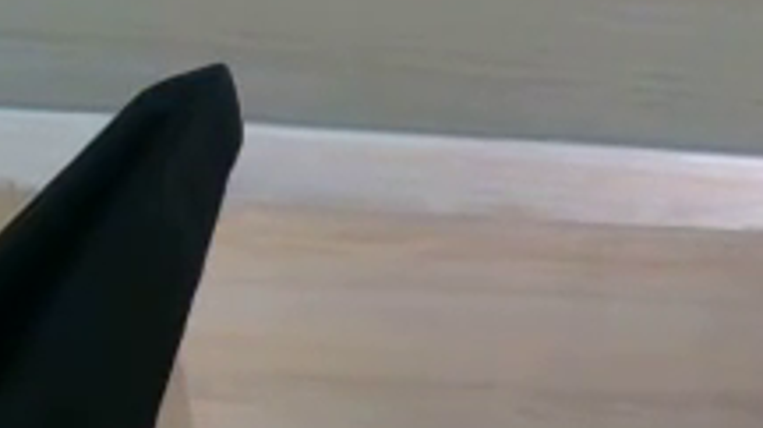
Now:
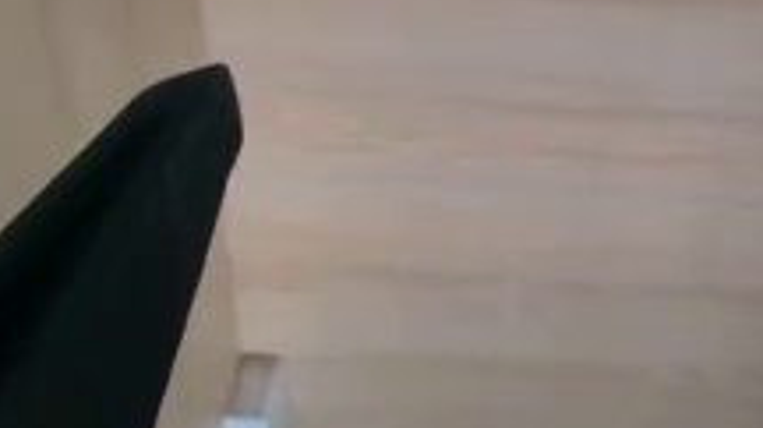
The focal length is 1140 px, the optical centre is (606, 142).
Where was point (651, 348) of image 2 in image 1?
out of view
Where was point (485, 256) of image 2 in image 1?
[472, 366]
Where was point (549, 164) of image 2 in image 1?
[544, 271]
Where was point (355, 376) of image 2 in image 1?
out of view
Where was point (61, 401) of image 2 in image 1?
on the gripper
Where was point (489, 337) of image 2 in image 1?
out of view
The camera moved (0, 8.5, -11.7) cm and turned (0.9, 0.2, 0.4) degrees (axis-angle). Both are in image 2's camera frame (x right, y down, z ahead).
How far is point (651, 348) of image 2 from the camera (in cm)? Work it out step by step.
Match in image 1: out of view, so can't triangulate
Depth by eye ≈ 104.3 cm
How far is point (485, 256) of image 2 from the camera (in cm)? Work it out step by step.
Match in image 1: (472, 366)
Lens distortion: small
With the camera's turn undone = (472, 366) rotated by (-0.9, -0.2, -0.4) degrees = (469, 386)
Shift in y = 386 − 256 = 130 px
Pixels from centre = 386 − 142 = 244 px
Depth = (focal length × move down − pixels from centre × move ahead) / shift = (1140 × 8.5 − 244 × (-11.7)) / 130 = (9690 − (-2854.8)) / 130 = 12544.8 / 130 = 96.5 cm
